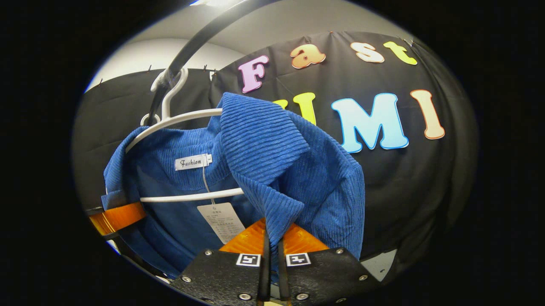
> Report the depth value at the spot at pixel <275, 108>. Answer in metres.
0.108 m
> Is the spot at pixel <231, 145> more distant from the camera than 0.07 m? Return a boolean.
True
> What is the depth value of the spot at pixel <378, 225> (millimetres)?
481 mm
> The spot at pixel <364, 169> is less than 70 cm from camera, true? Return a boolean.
True
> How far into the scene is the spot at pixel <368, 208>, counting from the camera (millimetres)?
516 mm
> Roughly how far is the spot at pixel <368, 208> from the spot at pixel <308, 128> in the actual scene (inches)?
26.9 in
